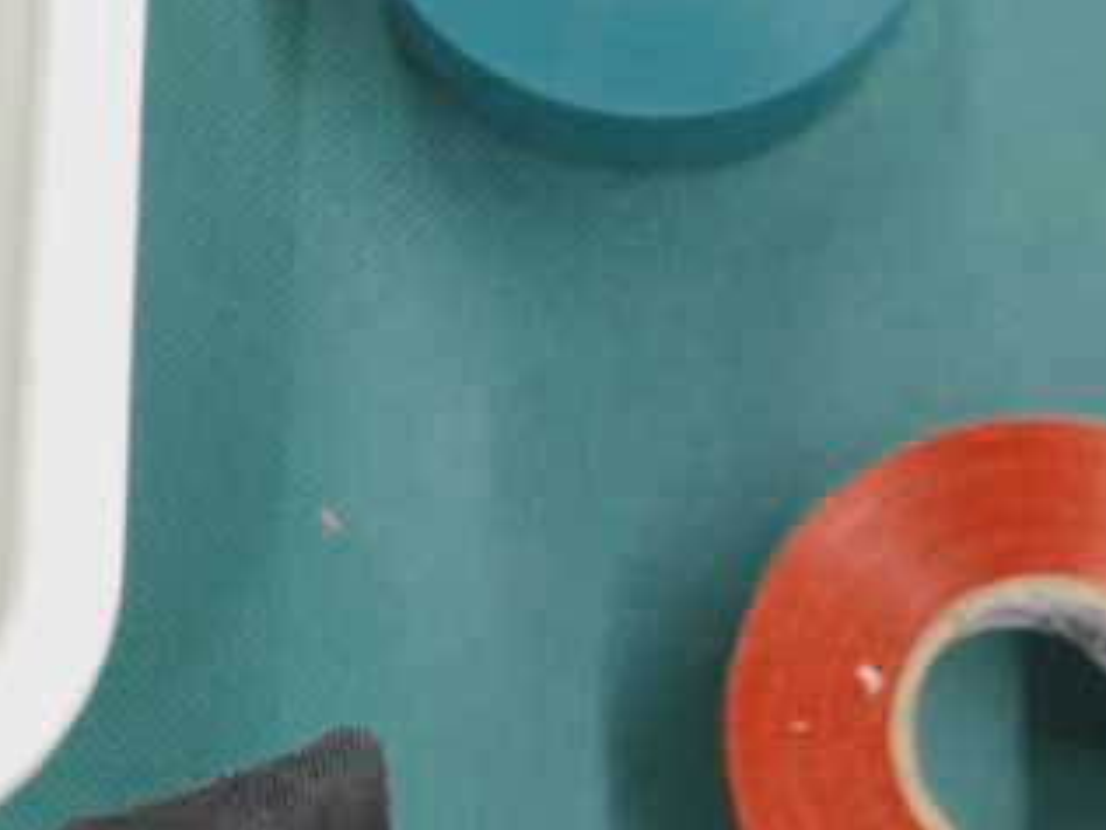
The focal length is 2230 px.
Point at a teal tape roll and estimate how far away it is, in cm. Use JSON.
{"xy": [603, 47], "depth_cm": 26.6}
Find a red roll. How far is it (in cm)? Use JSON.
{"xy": [1062, 527], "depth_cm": 26.0}
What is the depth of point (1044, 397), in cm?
28.1
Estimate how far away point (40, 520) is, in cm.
22.6
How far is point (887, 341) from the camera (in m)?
0.281
